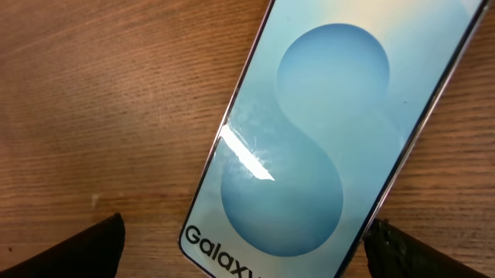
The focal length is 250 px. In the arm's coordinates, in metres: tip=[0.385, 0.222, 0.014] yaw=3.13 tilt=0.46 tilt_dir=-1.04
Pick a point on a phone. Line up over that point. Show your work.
Phone: at (353, 60)
Spot straight below the gripper: (251, 219)
Error right in the image ≈ 0.038 m
Error up in the image ≈ 0.064 m
Image right, in the arm's axes = (cos(yaw), sin(yaw)) = (cos(3.13), sin(3.13)) = (-1.000, 0.012)
Image up, in the arm's axes = (-sin(yaw), cos(yaw)) = (-0.012, -1.000)
Move = error right × image right + error up × image up = 0.038 × (-1.000, 0.012) + 0.064 × (-0.012, -1.000) = (-0.039, -0.064) m
New position = tip + move = (0.385, 0.222) + (-0.039, -0.064) = (0.346, 0.158) m
Distance to move = √((-0.039)² + (-0.064)²) = 0.075 m
Already lined up (within 0.02 m)? 0.075 ≥ 0.02, so no
